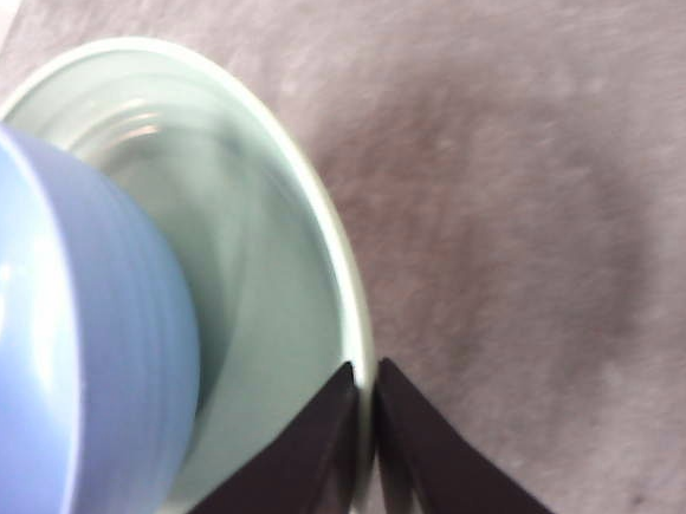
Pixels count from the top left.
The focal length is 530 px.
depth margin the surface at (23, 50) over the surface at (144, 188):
18.1 inches
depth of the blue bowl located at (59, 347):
6.8 inches
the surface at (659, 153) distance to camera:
7.8 inches
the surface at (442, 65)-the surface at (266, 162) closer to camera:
the surface at (266, 162)
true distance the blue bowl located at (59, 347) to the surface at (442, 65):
8.4 inches
